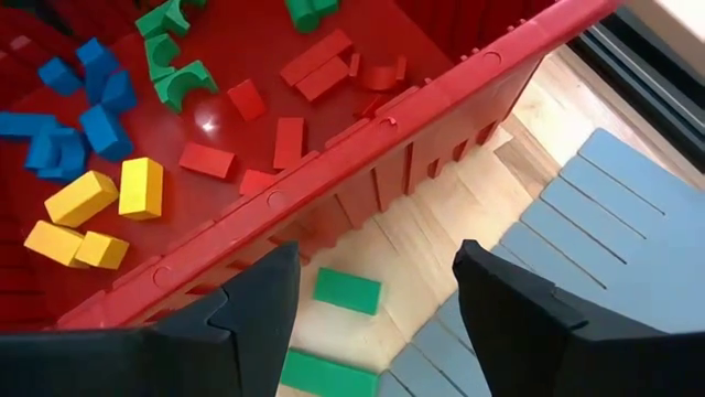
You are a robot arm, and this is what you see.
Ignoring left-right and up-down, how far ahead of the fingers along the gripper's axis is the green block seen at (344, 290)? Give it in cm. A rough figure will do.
20
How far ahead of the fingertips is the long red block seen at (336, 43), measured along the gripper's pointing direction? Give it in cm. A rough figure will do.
36
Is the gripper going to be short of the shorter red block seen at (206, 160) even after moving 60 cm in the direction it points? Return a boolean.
false
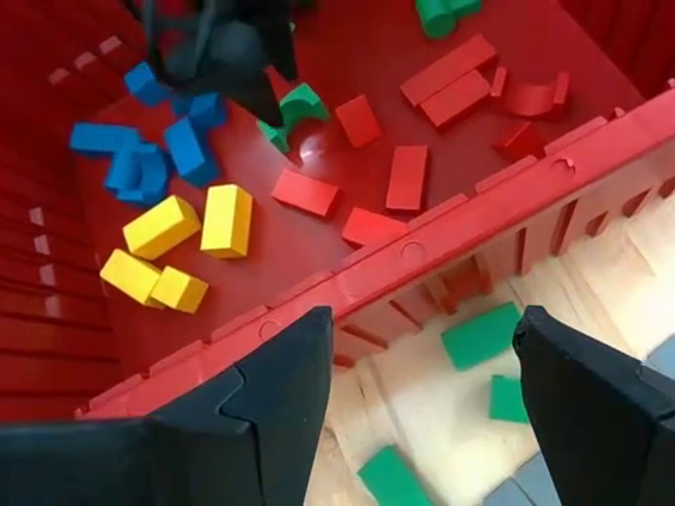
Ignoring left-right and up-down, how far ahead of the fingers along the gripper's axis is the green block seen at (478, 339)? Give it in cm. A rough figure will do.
21
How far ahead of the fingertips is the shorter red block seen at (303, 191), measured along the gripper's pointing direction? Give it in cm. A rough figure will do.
31
